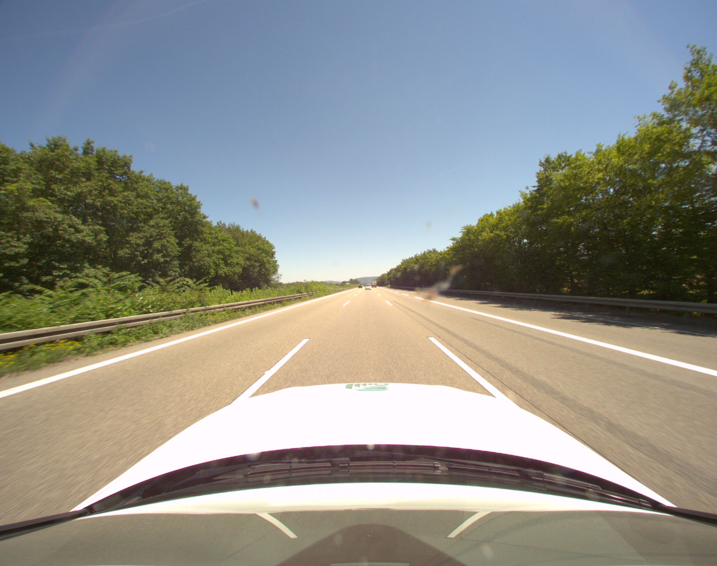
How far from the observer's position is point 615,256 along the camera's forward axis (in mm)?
14264

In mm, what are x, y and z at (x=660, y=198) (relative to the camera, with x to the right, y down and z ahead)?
(12767, -3513, 11530)

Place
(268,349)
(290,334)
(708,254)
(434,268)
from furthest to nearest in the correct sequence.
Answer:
1. (434,268)
2. (708,254)
3. (290,334)
4. (268,349)

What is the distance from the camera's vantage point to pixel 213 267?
46.7 m

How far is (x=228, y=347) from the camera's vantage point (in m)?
6.71

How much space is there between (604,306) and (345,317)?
1430 cm

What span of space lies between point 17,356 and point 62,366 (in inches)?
25.2

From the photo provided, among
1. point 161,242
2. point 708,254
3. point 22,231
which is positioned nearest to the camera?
point 708,254

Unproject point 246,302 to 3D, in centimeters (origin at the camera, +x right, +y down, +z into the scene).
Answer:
(-664, 119, 1525)

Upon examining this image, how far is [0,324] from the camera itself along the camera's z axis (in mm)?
5492

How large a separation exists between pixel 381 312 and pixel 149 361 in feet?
34.0

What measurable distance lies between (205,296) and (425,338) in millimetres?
9818

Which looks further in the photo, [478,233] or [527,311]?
[478,233]

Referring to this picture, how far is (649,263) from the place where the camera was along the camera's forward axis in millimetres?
12908

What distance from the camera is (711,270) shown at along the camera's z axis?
10.4 m

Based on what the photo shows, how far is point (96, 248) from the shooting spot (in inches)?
1427

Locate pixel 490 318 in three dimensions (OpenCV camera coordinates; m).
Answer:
(5.35, 1.53, 11.33)

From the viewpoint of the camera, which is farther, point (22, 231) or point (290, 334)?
point (22, 231)

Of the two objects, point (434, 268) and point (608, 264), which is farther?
point (434, 268)

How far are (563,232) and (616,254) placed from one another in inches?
105

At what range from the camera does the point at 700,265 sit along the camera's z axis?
1077cm

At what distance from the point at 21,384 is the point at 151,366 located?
1.59 meters

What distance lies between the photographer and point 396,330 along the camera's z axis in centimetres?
875
